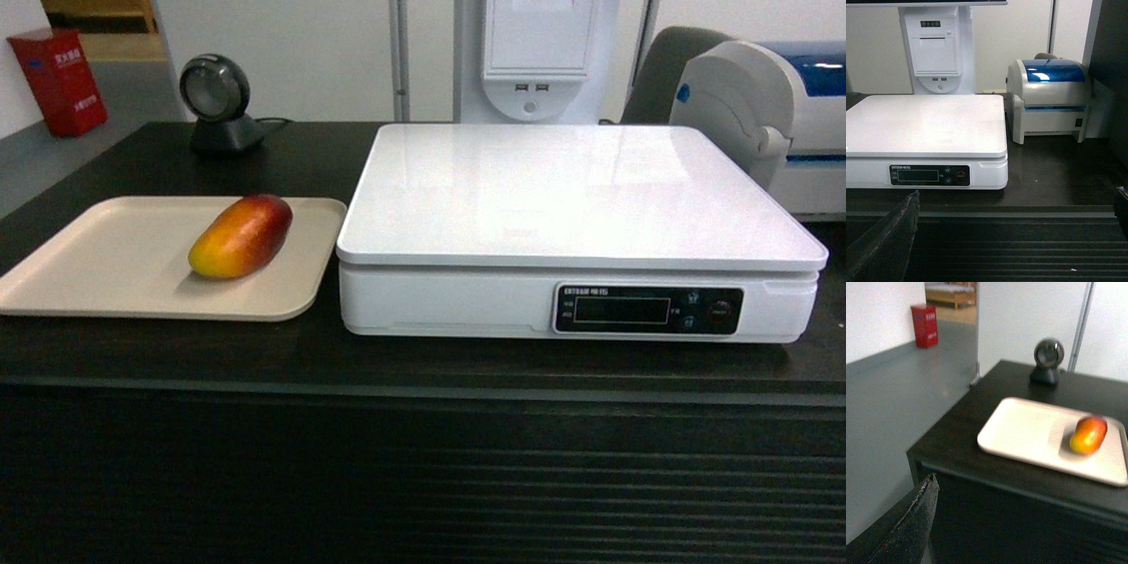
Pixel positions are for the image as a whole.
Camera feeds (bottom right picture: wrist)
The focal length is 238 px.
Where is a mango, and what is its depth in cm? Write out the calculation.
Pixel: (1088, 435)
Edge pixels: (1075, 428), (1102, 442)
Apparent size = √((1102 - 1075)² + (442 - 428)²) = 30 px
Real size ≈ 5.8 cm
Depth = focal length × real size / apparent size = 238 × 5.8 / 30 = 46.0 cm
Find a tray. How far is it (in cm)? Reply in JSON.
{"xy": [1023, 429], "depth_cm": 53.1}
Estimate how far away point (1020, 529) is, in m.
0.448
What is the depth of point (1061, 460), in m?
0.455
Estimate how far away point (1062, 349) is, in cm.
70.5
